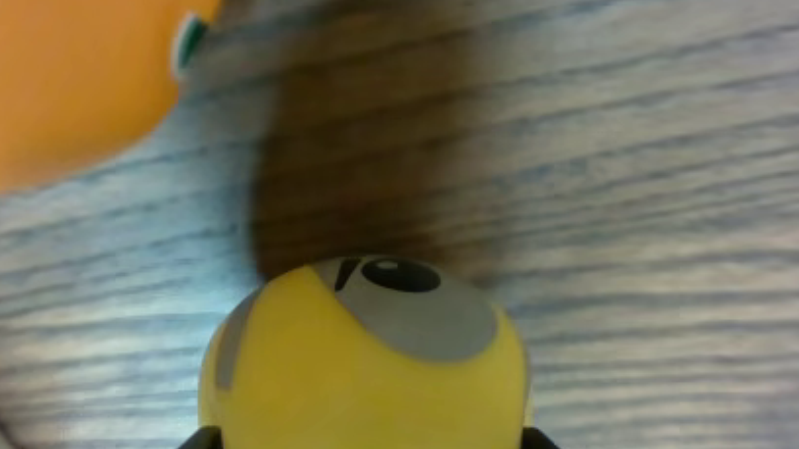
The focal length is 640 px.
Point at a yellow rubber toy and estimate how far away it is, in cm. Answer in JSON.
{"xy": [363, 373], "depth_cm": 8.1}
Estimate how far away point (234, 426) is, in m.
0.09
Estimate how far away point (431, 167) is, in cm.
11.7
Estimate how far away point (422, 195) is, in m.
0.12
